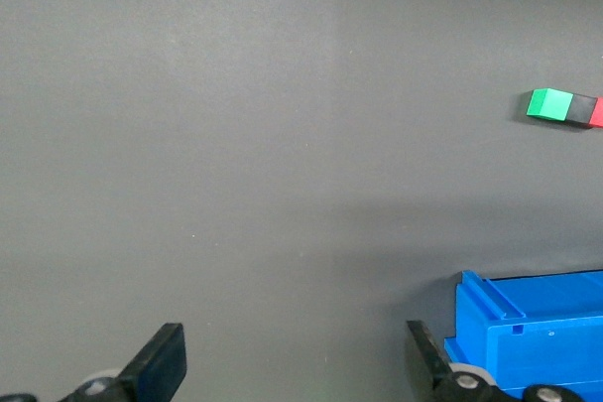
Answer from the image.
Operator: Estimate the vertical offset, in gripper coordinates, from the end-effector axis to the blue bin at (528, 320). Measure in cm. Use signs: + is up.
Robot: -10.1
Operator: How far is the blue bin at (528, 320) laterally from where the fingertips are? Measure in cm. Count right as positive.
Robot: +25.5
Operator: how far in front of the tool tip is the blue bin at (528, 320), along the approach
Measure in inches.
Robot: 11.0
